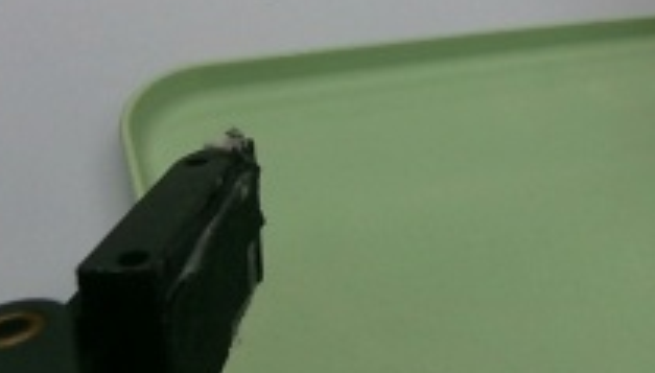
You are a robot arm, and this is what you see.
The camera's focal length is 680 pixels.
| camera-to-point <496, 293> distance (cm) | 21 |
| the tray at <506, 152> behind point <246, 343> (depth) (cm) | 7 |
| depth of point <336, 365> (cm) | 19 |
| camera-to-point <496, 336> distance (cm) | 20 |
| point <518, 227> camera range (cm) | 23 |
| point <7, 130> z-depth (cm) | 24 |
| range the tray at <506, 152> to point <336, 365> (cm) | 12 |
